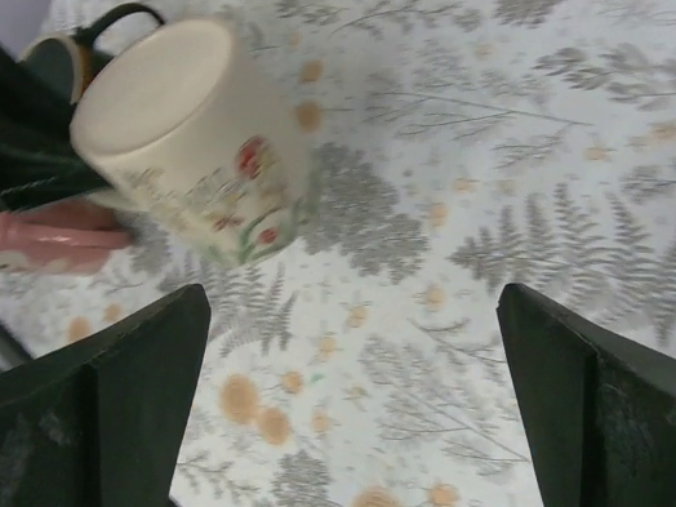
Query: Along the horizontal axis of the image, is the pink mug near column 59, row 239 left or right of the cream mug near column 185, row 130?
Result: Left
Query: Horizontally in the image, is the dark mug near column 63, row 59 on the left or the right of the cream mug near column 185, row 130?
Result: Left
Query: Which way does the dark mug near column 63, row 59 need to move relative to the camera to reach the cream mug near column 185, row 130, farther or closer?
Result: Closer
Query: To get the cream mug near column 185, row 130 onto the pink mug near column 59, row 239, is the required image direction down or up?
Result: Down
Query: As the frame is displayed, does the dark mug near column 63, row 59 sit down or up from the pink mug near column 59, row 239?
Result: Up
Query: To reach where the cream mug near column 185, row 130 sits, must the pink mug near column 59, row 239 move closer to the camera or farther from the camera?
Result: Closer
